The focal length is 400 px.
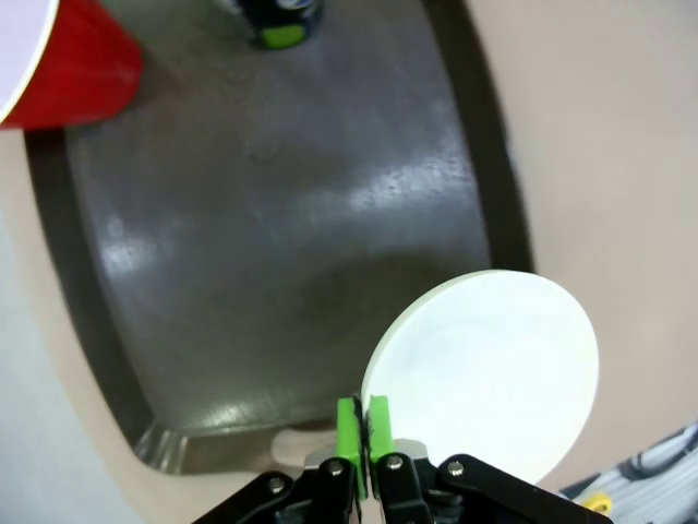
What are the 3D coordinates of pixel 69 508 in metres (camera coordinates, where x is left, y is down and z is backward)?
(0.296, 0.254, -0.286)

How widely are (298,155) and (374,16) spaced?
96 millimetres

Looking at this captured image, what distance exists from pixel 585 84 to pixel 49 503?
0.623 meters

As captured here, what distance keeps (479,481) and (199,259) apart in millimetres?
199

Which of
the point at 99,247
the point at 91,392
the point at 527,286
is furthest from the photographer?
the point at 91,392

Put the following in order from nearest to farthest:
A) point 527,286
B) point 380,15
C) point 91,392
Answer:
point 527,286
point 380,15
point 91,392

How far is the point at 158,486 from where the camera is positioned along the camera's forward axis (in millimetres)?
272

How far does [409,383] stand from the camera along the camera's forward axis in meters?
0.144

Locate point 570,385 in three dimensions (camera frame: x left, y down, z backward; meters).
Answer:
(-0.092, 0.049, -0.141)

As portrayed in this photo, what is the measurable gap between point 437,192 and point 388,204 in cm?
3.0

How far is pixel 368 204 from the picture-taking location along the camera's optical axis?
0.223m

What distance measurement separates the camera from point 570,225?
0.231 m

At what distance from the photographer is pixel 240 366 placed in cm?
24.4

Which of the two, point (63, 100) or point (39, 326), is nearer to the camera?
point (63, 100)

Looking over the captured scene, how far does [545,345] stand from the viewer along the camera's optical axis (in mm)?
139

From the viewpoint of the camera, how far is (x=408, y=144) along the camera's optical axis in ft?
0.710

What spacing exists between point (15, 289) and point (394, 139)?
0.304 m

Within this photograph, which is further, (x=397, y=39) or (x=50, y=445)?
(x=50, y=445)

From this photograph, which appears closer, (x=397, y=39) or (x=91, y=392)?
(x=397, y=39)

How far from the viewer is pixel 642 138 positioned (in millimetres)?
217

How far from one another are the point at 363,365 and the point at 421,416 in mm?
100

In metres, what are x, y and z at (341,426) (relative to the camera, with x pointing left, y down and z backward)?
(0.002, 0.050, -0.117)

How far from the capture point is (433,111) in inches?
8.36
